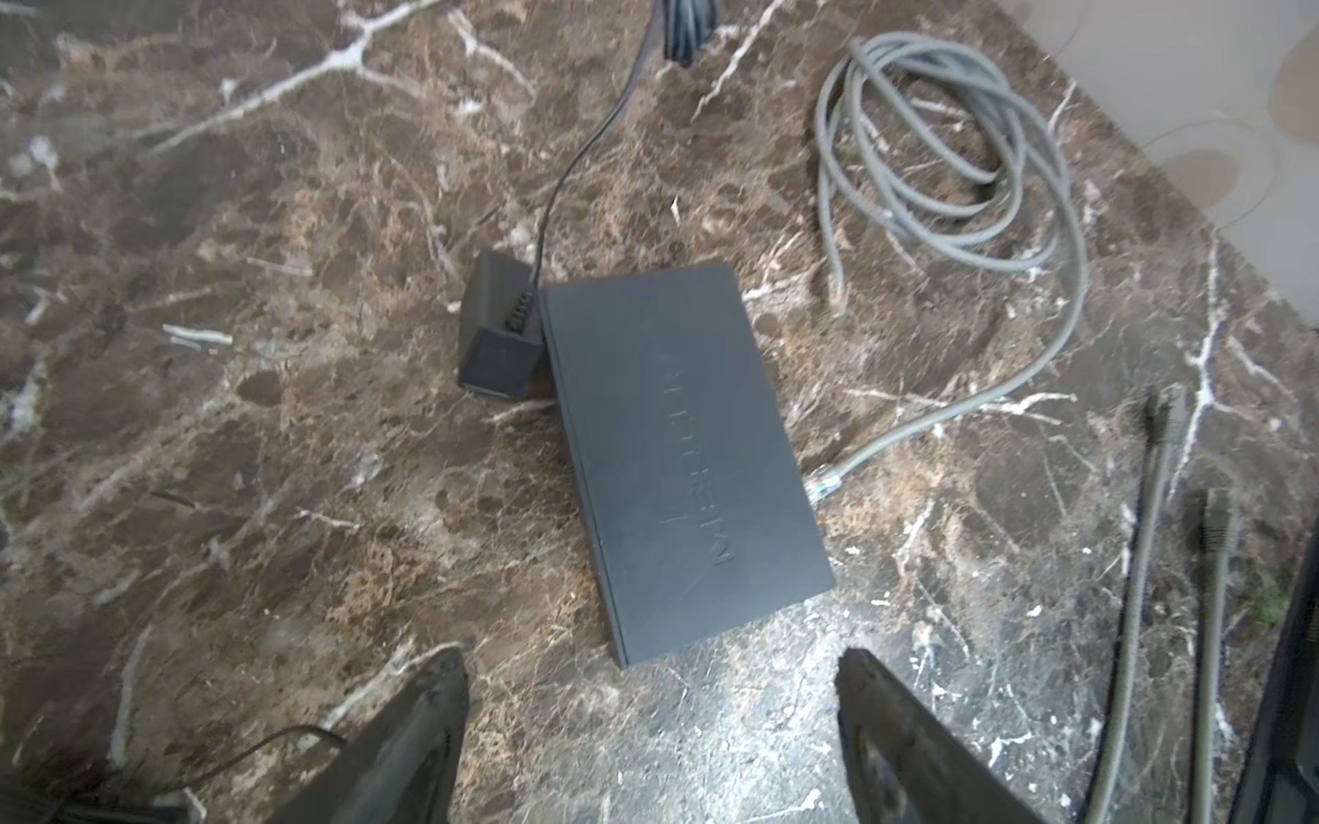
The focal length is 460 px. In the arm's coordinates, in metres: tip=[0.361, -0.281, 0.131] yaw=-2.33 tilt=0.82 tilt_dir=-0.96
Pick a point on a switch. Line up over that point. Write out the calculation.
Switch: at (679, 457)
Where the gripper would land: (592, 628)
Gap right in the picture ≈ 0.034 m
Gap up in the picture ≈ 0.066 m
Picture right, in the arm's axes = (cos(yaw), sin(yaw)) = (cos(-2.33), sin(-2.33)) = (-0.688, -0.725)
Picture up, in the arm's axes = (-sin(yaw), cos(yaw)) = (0.725, -0.688)
Move = gap right * picture right + gap up * picture up = 0.034 * (-0.688, -0.725) + 0.066 * (0.725, -0.688) = (0.024, -0.070) m
New position = tip + move = (0.361, -0.281) + (0.024, -0.070) = (0.385, -0.351) m
Distance to move = sqrt(0.024^2 + (-0.070)^2) = 0.074 m
Lined up before the move (within 0.02 m)? 0.074 >= 0.02, so no
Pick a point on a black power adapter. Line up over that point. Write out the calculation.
Black power adapter: at (500, 335)
Where the gripper would land: (592, 628)
Gap right in the picture ≈ -0.046 m
Gap up in the picture ≈ 0.108 m
Picture right, in the arm's axes = (cos(yaw), sin(yaw)) = (cos(-2.33), sin(-2.33)) = (-0.688, -0.725)
Picture up, in the arm's axes = (-sin(yaw), cos(yaw)) = (0.725, -0.688)
Move = gap right * picture right + gap up * picture up = -0.046 * (-0.688, -0.725) + 0.108 * (0.725, -0.688) = (0.110, -0.041) m
New position = tip + move = (0.361, -0.281) + (0.110, -0.041) = (0.471, -0.322) m
Distance to move = sqrt(0.110^2 + (-0.041)^2) = 0.117 m
Lined up before the move (within 0.02 m)? 0.117 >= 0.02, so no
